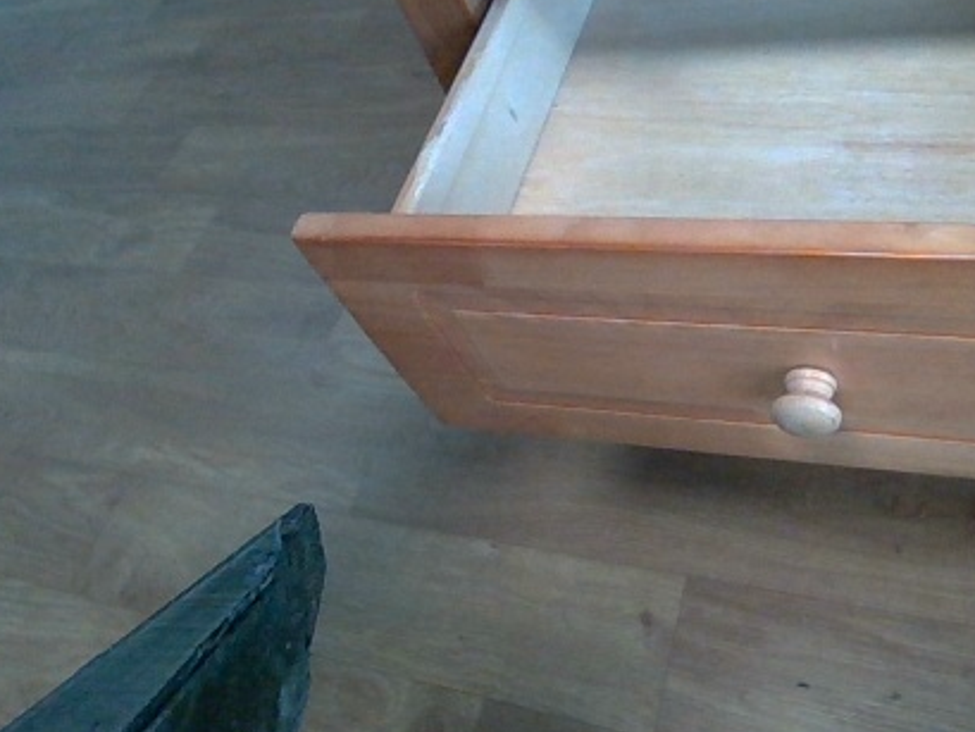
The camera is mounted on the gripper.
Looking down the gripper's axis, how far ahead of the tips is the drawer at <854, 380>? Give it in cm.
About 20.2 cm.
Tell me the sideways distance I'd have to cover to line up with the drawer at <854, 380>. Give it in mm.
75 mm to the right.
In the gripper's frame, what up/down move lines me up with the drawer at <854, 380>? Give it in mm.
116 mm down.
